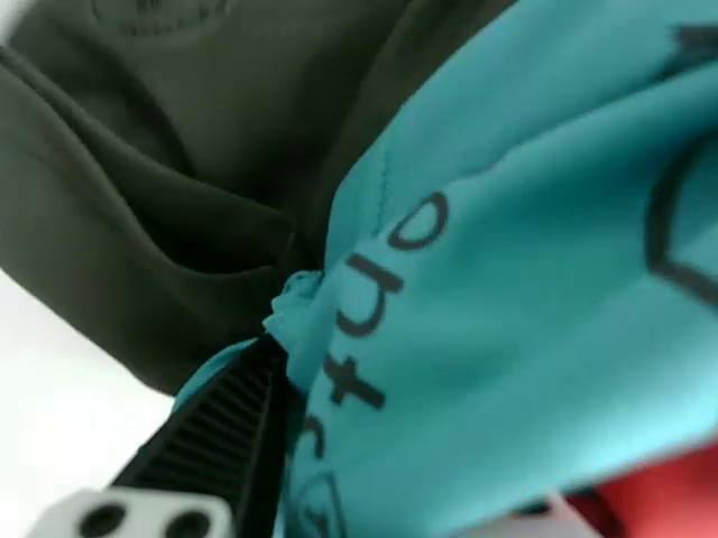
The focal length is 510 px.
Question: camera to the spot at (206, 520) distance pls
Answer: I'd say 7.1 cm.

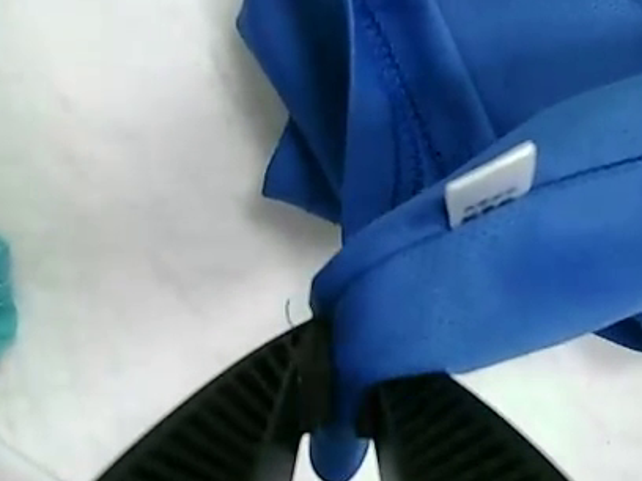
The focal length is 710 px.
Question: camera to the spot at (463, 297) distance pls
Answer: I'd say 12.3 cm.

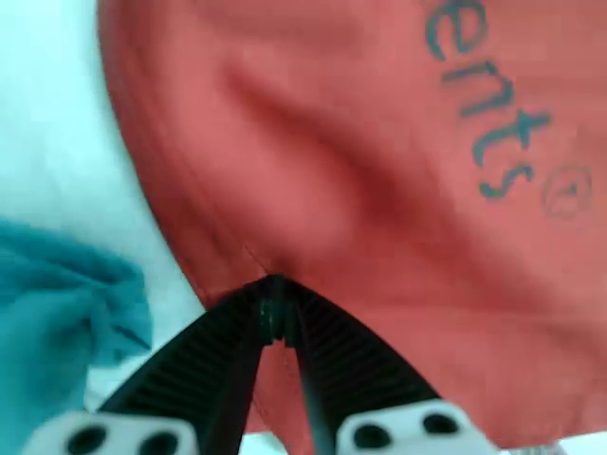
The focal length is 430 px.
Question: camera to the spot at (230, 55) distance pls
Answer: I'd say 10.2 cm.

